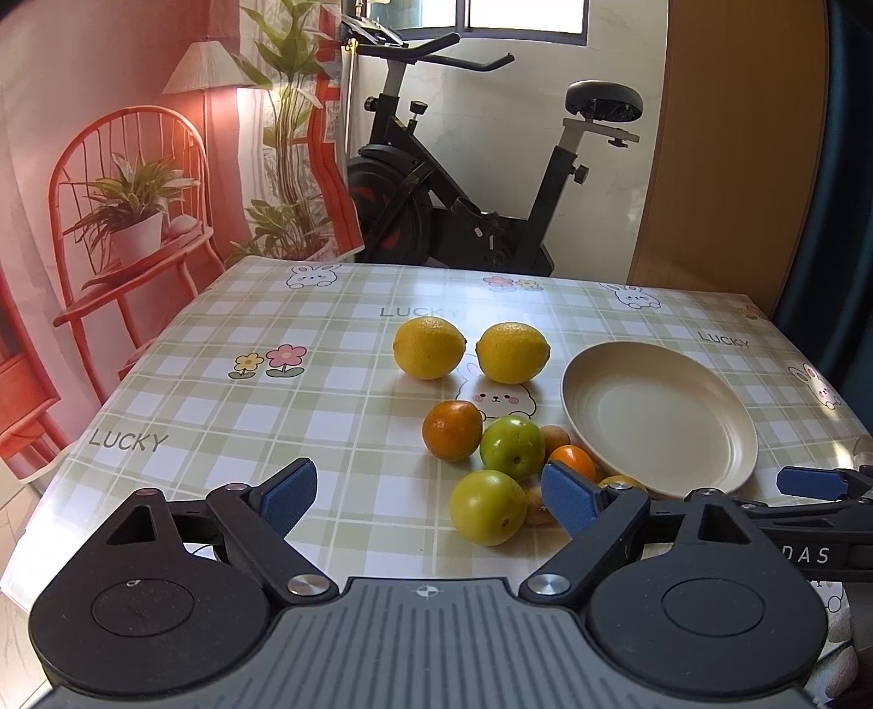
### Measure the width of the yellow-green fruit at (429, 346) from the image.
5.7 cm.

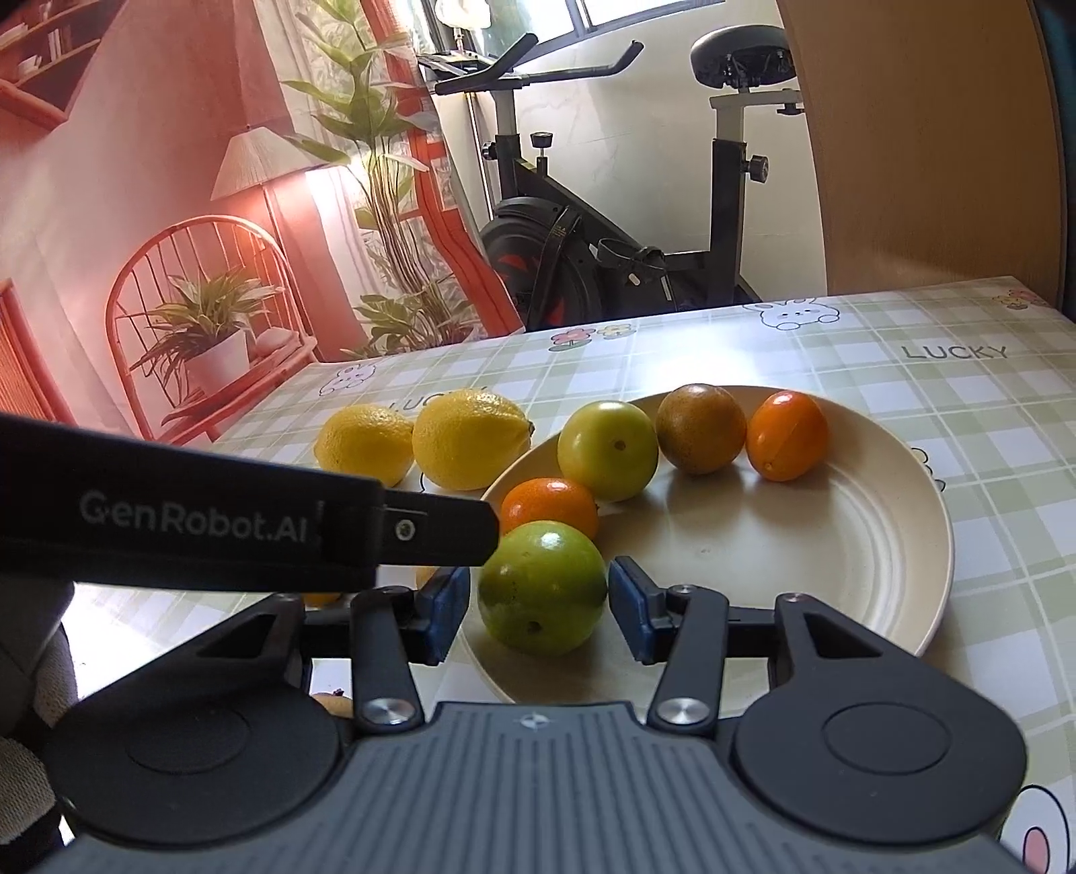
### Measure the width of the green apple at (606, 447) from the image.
4.4 cm.

